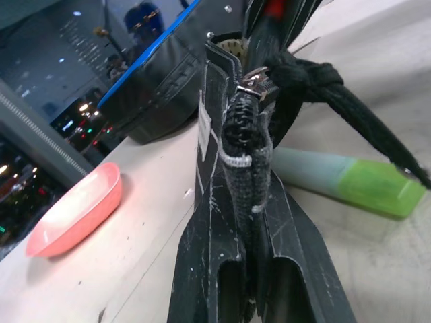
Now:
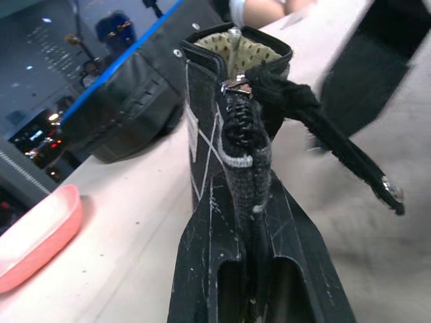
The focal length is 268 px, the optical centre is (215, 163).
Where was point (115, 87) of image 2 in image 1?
[152, 69]
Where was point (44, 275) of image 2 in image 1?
[91, 242]
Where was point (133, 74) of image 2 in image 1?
[169, 56]
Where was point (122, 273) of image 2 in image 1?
[166, 237]
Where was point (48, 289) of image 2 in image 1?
[96, 252]
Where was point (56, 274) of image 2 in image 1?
[102, 240]
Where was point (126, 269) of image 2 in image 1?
[169, 233]
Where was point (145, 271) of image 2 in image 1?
hidden
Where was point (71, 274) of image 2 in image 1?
[116, 240]
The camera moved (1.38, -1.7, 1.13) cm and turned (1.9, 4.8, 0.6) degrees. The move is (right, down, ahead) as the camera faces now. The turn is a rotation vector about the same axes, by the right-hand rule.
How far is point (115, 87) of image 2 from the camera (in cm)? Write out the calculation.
Match in image 1: (152, 69)
Lens distortion: small
Without the rotation = (152, 69) rotated by (-1.9, -4.8, -0.6) degrees = (128, 78)
Disparity in x = 128 − 115 = 13 px
Pixels from centre = 128 − 215 = -87 px
Depth = (focal length × move right − pixels from centre × move ahead) ÷ disparity = (268 × 1.38 − (-87) × 1.13) ÷ 13 = (369.84 − (-98.31)) ÷ 13 = 468.15 ÷ 13 = 36.0 cm
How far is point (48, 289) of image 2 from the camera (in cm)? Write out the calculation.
Match in image 1: (96, 252)
Lens distortion: small
Without the rotation = (96, 252) rotated by (-1.9, -4.8, -0.6) degrees = (67, 267)
Disparity in y = 267 − 289 = -22 px
Pixels from centre = 267 − 163 = 104 px
Depth = (focal length × move down − pixels from centre × move ahead) ÷ disparity = (268 × (-1.7) − 104 × 1.13) ÷ (-22) = (-455.6 − 117.52) ÷ (-22) = -573.12 ÷ (-22) = 26.1 cm
